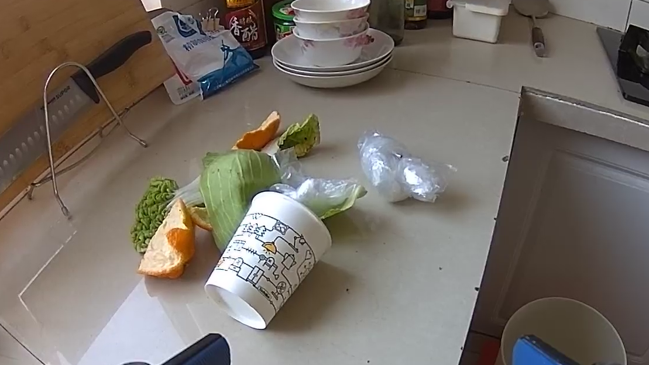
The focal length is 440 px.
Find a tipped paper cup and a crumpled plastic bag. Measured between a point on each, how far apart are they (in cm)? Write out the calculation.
Tipped paper cup: at (270, 261), depth ~ 29.3 cm
Crumpled plastic bag: at (404, 173), depth ~ 39.3 cm
Gap in the image plane ~ 12.3 cm
Depth gap = 39.3 - 29.3 = 10.0 cm
Straight-line distance = sqrt(gap in the image plane**2 + depth gap**2) = sqrt(12.3**2 + 10.0**2) = 15.9 cm
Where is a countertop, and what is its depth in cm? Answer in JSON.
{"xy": [378, 310], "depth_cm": 32.9}
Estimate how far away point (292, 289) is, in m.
0.313
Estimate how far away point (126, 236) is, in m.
0.386
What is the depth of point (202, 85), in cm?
57.7
